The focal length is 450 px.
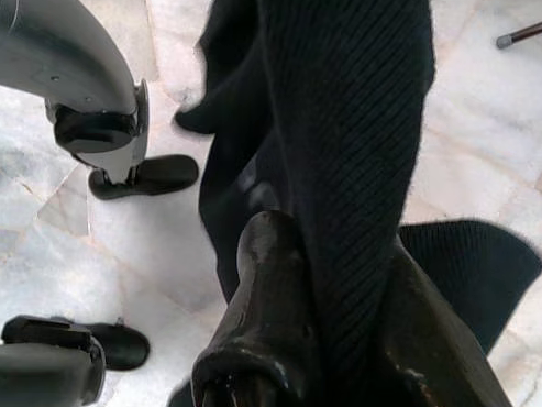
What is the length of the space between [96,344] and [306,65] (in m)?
0.458

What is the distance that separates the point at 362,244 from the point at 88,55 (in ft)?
1.056

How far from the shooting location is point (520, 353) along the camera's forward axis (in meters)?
0.803

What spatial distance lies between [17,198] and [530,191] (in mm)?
961

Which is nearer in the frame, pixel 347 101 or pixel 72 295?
pixel 347 101

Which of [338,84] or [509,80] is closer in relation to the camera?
[338,84]

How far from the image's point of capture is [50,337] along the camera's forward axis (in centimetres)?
40.7

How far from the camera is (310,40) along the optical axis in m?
0.062

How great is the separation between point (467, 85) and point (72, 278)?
84.5 cm

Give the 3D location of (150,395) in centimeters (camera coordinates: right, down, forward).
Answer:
(-19.4, 30.7, 71.0)

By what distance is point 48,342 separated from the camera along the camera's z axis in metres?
0.405

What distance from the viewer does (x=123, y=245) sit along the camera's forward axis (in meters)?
0.759

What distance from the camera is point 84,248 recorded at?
753mm

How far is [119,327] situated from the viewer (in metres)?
0.721

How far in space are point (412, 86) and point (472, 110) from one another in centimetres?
94.0

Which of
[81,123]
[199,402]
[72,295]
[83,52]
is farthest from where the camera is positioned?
[72,295]

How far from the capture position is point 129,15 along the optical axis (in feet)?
2.842

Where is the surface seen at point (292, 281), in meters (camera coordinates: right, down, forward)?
(0.003, 0.011, 0.063)

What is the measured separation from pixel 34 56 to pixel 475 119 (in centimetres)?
83.8

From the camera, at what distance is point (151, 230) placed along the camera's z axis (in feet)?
2.520

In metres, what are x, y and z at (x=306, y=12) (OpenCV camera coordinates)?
(0.005, -0.027, 0.062)

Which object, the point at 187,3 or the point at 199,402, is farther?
the point at 187,3

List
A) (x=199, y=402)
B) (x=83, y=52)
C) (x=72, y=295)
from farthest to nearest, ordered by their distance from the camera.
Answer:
(x=72, y=295)
(x=83, y=52)
(x=199, y=402)
